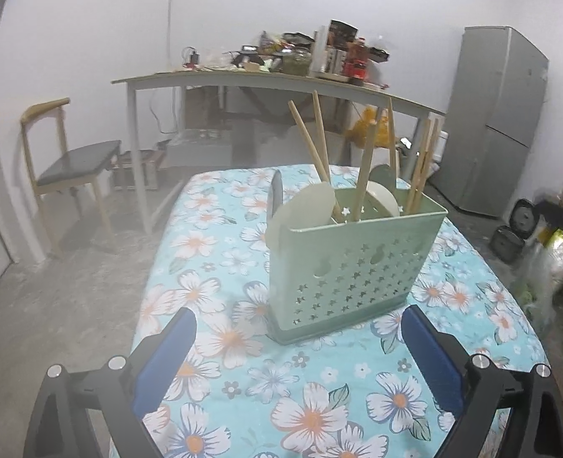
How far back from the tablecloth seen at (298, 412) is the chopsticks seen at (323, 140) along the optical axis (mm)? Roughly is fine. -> 46 millimeters
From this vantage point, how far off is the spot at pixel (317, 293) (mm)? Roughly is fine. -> 227 millimeters
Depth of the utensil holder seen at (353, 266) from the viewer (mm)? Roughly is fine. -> 222 millimeters
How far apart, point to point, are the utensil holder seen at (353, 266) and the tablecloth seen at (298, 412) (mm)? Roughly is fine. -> 145 millimeters
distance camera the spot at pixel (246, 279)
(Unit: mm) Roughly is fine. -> 318 millimeters
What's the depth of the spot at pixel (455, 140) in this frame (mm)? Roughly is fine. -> 1721 millimeters
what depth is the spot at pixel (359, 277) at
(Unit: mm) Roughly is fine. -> 236 millimeters
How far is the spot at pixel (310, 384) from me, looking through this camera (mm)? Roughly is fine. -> 211 millimeters
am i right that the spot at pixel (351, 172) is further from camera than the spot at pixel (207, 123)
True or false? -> False
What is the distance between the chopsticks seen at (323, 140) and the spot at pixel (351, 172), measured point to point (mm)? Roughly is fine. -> 387 millimeters
